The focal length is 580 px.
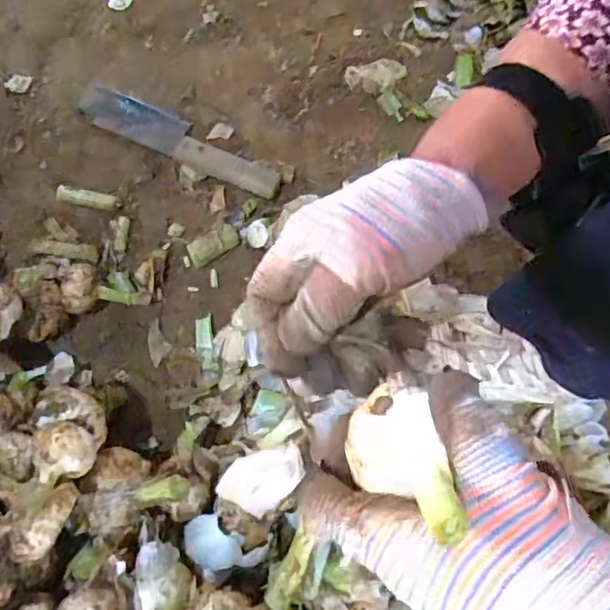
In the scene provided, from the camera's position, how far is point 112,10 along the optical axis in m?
0.631

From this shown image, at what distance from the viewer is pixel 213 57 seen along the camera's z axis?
61.9 centimetres

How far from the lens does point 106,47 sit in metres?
0.596

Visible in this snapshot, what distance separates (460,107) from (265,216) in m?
0.287

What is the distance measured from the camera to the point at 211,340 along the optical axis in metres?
0.537

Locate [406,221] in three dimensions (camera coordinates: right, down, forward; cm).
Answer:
(5.0, -4.2, 29.1)

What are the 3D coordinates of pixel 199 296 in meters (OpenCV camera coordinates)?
(-0.104, -0.009, 0.555)

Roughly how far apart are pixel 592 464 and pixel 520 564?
1.010 ft

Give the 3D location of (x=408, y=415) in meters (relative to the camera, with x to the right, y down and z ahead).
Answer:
(0.046, 0.049, 0.274)

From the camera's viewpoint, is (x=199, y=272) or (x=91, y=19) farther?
(x=91, y=19)

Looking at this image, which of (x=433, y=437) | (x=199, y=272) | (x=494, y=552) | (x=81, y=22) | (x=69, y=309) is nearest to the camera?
(x=494, y=552)

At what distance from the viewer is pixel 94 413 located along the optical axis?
0.435 meters

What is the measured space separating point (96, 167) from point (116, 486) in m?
0.325

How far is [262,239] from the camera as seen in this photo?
1.861 feet

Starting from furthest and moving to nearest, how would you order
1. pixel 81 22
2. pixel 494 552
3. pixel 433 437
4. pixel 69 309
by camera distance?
pixel 81 22 > pixel 69 309 > pixel 433 437 > pixel 494 552

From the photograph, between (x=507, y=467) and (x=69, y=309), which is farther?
(x=69, y=309)

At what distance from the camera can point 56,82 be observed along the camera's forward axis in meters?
0.580

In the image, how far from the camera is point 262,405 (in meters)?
0.507

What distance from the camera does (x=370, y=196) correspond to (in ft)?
0.978

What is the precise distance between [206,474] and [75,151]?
0.354m

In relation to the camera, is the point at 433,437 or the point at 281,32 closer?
the point at 433,437

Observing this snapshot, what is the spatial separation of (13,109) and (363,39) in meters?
0.402

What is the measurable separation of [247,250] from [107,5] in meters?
0.345
